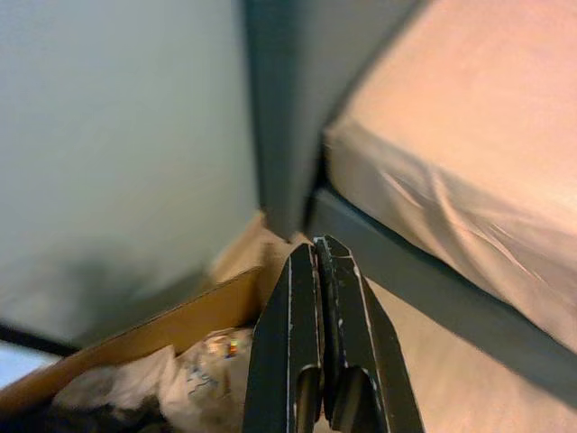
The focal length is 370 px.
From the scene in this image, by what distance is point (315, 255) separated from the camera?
0.098m

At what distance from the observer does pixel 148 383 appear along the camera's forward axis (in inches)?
21.25

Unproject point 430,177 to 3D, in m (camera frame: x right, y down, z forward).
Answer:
(0.180, -0.050, 0.474)

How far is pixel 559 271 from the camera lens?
43.3 cm

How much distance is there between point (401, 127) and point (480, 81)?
179 millimetres

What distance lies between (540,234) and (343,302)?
1.481 feet

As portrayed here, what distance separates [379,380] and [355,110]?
0.491 metres

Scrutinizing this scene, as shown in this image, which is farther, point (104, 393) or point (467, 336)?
point (467, 336)

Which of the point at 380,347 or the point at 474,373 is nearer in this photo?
the point at 380,347

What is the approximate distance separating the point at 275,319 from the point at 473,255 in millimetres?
477

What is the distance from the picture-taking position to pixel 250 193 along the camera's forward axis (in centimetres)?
77.3

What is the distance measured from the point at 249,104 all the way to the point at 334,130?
0.458 ft

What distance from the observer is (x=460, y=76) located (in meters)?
0.570

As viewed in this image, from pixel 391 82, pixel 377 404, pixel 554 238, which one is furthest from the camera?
pixel 391 82

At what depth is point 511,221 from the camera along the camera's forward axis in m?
0.444

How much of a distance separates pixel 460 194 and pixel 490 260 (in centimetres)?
9.7

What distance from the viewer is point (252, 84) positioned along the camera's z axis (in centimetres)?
52.9

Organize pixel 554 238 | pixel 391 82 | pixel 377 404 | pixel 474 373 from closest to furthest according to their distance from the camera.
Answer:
pixel 377 404 < pixel 554 238 < pixel 391 82 < pixel 474 373

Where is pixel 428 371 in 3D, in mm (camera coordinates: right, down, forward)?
(277, 312, 736)

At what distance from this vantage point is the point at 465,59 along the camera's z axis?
59.5cm

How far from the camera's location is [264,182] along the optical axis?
74.4 cm

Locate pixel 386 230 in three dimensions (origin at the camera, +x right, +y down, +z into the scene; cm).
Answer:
(16.6, 2.5, 64.0)

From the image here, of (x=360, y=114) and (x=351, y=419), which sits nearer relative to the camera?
(x=351, y=419)
